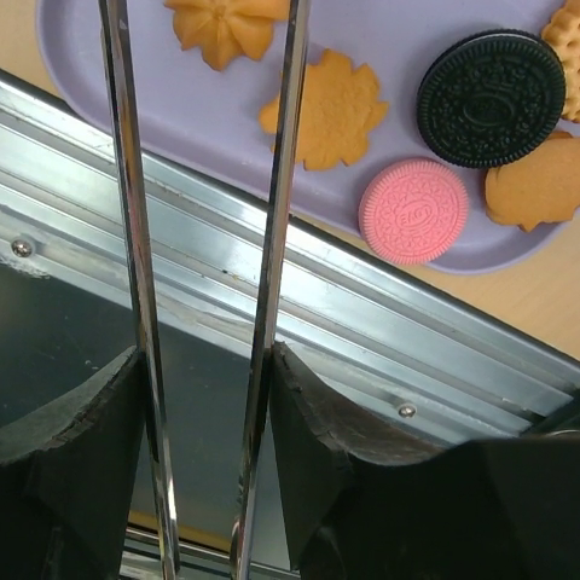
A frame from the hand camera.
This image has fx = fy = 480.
| the orange flower cookie near <341, 109> left or right of hand | right |
| forward reach from the gripper tips to the orange flower cookie near <341, 109> | 8.0 centimeters |
| Euclidean distance to the tray near <199, 111> from fingertips | 10.0 centimeters |
